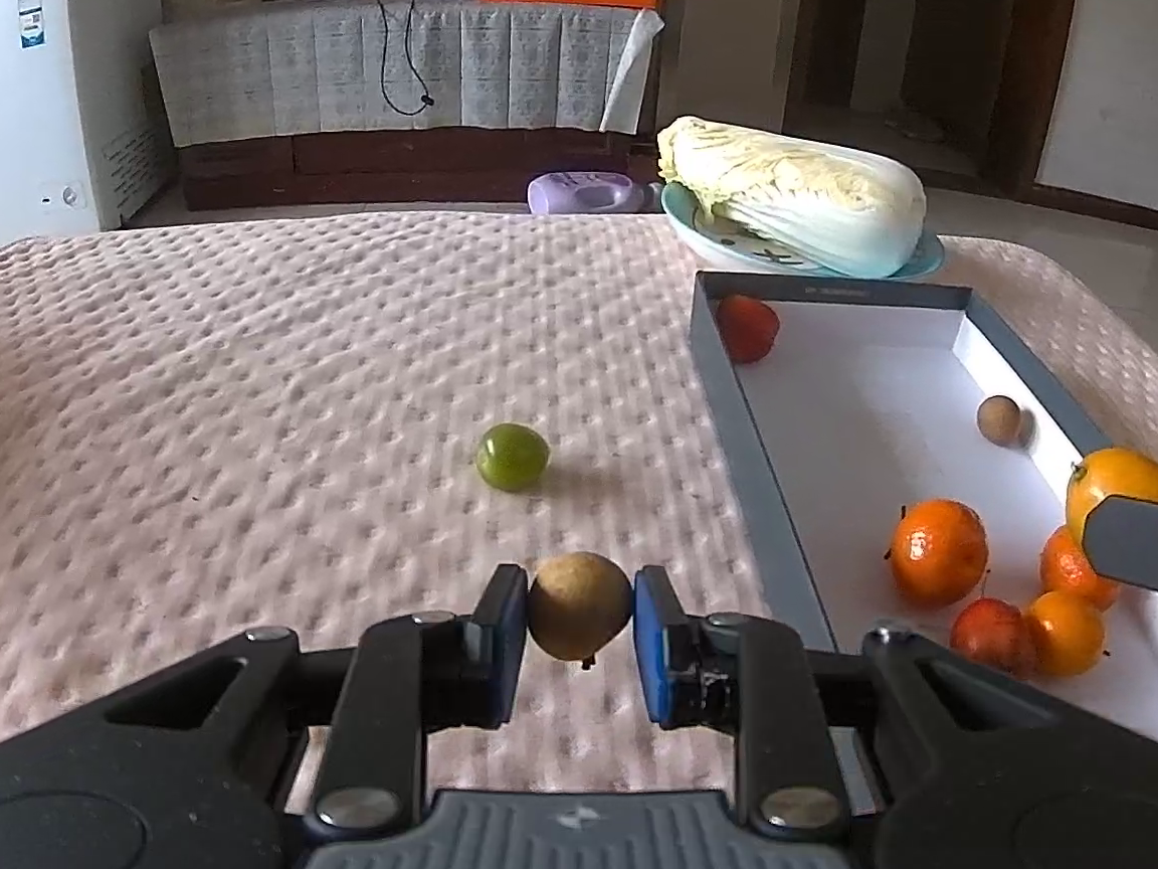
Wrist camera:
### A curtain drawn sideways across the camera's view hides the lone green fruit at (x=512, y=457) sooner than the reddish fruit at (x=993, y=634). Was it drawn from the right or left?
left

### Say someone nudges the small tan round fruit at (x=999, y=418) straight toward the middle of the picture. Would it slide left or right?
left

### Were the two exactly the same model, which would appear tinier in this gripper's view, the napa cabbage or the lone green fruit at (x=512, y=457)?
the napa cabbage

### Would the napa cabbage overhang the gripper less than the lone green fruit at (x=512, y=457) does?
no

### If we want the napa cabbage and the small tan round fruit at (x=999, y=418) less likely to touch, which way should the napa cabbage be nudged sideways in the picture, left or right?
left

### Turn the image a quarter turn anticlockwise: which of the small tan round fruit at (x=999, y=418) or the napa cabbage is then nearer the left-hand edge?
the napa cabbage

